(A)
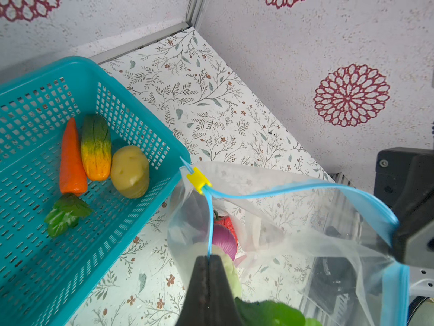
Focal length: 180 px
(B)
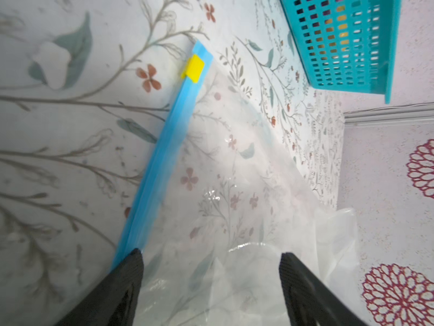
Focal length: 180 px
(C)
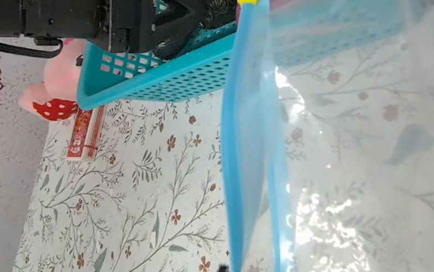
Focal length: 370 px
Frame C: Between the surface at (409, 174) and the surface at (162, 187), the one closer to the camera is the surface at (409, 174).
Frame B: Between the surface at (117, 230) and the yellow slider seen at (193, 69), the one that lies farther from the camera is the yellow slider seen at (193, 69).
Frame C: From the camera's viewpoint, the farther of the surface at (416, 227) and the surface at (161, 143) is the surface at (161, 143).
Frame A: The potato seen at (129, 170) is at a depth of 0.315 m.
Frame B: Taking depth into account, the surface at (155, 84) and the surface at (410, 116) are 0.858 m apart.
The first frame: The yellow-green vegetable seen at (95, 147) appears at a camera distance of 0.311 m.
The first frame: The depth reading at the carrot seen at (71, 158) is 0.299 m.
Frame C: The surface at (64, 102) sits 0.588 m from the camera.
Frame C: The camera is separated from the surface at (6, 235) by 0.751 m.
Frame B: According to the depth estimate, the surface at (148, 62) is 0.098 m from the camera.
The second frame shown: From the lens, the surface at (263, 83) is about 0.198 m away.
